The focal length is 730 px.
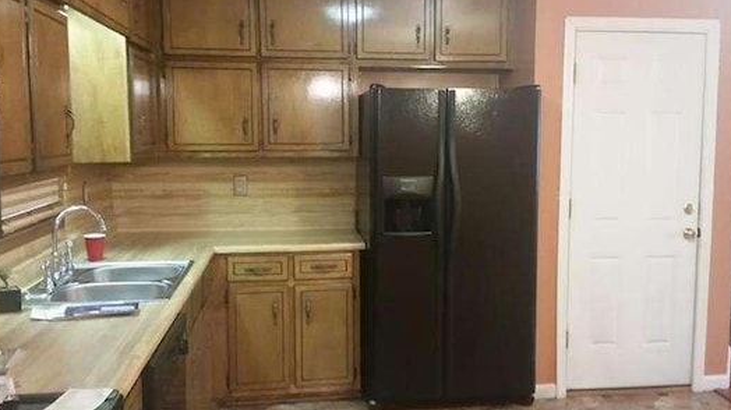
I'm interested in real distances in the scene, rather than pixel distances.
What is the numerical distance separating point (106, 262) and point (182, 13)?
145cm

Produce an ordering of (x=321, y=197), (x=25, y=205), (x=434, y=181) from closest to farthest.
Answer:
(x=25, y=205), (x=434, y=181), (x=321, y=197)

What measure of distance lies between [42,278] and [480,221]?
6.60 feet

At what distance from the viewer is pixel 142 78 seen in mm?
3580

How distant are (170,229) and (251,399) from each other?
115 centimetres

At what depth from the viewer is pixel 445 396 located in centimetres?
372

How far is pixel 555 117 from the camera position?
12.3 ft

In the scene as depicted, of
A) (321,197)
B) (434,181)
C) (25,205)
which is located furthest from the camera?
(321,197)

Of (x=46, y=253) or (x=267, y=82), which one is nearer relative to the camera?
(x=46, y=253)

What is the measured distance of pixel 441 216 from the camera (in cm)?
362

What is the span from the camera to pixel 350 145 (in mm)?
4078

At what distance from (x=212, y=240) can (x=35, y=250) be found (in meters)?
1.12

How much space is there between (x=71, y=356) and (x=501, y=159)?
2.33 m

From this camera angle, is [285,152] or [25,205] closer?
[25,205]

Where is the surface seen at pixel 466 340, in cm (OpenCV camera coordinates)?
(52, 70, 370)

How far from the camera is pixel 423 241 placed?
3645mm

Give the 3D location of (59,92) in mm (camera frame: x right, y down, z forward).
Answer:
(-1021, -375, 2470)

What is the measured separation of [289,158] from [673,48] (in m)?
2.21

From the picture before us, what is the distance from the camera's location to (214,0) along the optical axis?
3929 mm

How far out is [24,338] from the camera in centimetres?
209

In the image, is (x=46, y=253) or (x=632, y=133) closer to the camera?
(x=46, y=253)

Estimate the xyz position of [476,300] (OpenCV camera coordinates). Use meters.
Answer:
(0.57, 0.49, 3.69)

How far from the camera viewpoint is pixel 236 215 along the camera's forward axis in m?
4.38
